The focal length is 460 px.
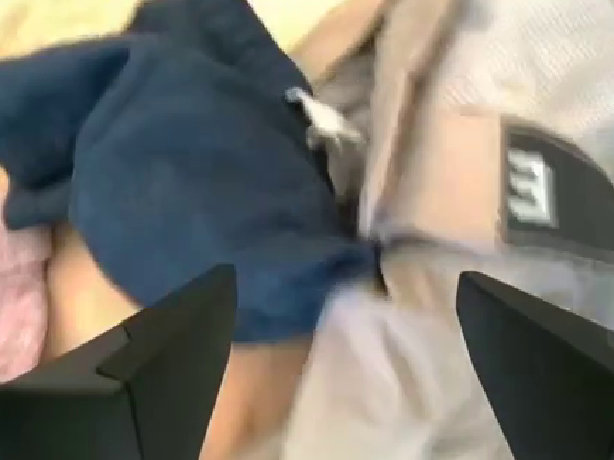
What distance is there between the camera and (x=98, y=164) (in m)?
0.194

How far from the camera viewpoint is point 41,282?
0.828 feet

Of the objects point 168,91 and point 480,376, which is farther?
point 168,91

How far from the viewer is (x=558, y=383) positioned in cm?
7.2

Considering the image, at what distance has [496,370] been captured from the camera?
90 mm

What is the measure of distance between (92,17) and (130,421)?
320 millimetres

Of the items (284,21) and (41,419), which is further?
(284,21)

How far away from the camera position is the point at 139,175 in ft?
0.632

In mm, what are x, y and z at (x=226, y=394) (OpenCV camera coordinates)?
(-42, 86, 240)

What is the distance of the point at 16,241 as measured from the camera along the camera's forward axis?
239 millimetres

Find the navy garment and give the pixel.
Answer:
(189, 167)

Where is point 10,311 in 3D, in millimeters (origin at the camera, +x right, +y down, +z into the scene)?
(-156, 43, 238)

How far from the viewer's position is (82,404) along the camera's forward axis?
48 millimetres

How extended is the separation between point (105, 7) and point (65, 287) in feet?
0.623

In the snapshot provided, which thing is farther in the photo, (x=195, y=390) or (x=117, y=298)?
(x=117, y=298)

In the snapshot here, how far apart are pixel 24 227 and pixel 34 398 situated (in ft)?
0.763

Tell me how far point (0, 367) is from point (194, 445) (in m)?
0.200

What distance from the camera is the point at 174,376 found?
72mm
